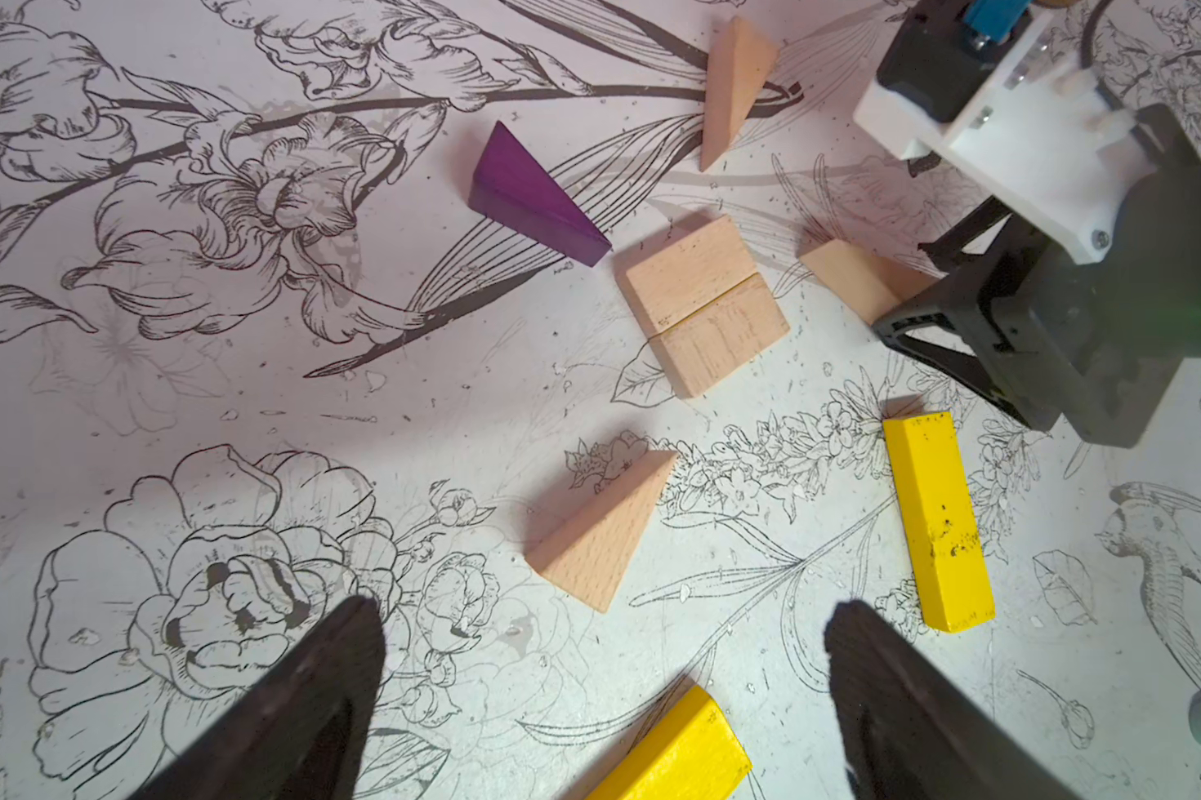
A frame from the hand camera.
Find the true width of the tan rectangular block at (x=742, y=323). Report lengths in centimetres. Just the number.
2.9
